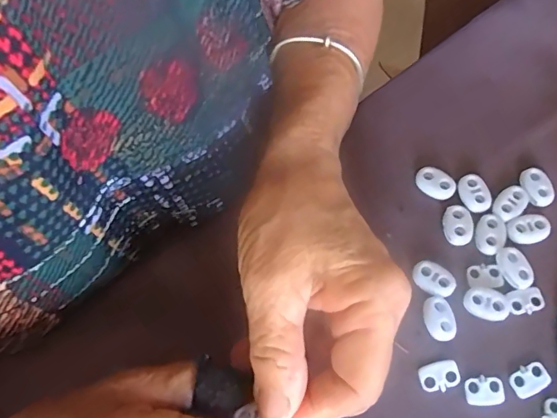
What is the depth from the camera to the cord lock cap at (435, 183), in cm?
25.9
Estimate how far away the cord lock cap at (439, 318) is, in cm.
22.9
